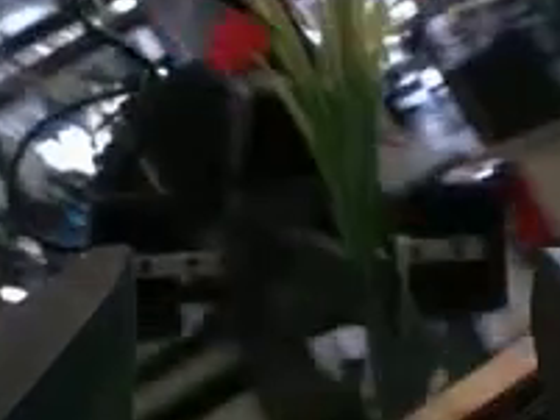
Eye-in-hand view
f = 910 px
Q1. The point at (252, 285) is it farther from camera than the point at (505, 73)? True or false?
A1. False.

Q2. How far back from the lens is the point at (34, 15)?
A2. About 495.0 centimeters.

Q3. How far would I have to move to get from the point at (514, 101) to the point at (519, 418) in a straight line?
A3. About 428.9 centimeters.

